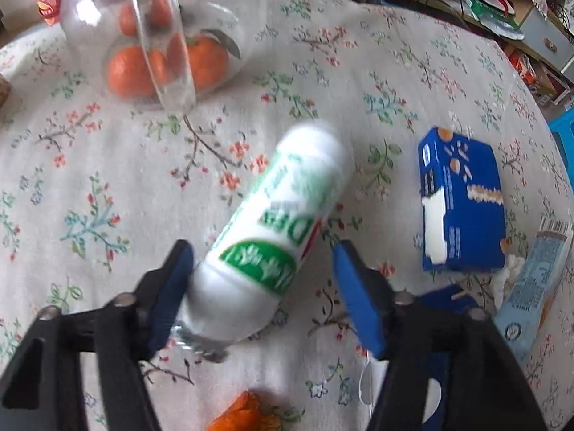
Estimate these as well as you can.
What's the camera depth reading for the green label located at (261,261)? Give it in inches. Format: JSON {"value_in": 3.8}
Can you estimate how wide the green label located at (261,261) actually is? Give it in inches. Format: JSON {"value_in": 0.6}
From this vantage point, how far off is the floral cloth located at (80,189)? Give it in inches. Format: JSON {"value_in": 5.5}
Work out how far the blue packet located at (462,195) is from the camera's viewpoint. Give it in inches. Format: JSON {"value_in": 5.2}
